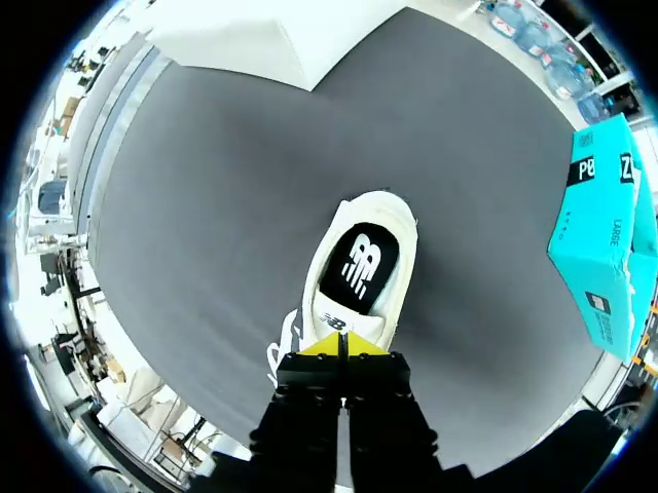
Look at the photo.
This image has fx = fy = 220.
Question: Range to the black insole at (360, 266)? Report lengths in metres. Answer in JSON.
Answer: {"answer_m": 0.203}

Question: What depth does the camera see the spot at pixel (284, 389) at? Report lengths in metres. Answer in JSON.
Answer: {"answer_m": 0.064}

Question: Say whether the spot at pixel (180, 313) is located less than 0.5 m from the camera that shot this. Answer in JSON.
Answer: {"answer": true}

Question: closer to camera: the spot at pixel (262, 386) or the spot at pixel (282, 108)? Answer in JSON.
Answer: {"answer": "spot at pixel (282, 108)"}

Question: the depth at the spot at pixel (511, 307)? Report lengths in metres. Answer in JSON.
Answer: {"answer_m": 0.231}

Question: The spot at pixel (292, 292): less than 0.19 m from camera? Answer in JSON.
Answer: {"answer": false}

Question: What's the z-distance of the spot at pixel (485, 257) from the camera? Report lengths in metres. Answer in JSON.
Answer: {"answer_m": 0.229}

